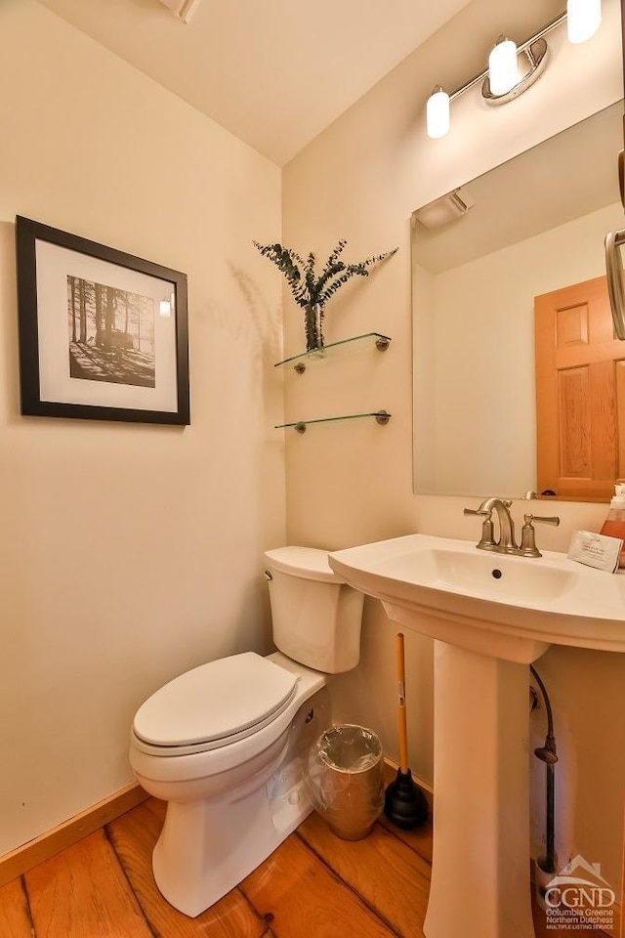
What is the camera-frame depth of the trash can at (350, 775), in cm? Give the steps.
Opposite edges: (345, 723), (345, 839)
Physical size across the view ≈ 33.0 cm
Apparent size = 839 − 723 = 116 px
Focal length ≈ 390 px
Distance from the camera = focal length × physical size ÷ apparent size = 390 × 33.0 ÷ 116 = 110.9 cm
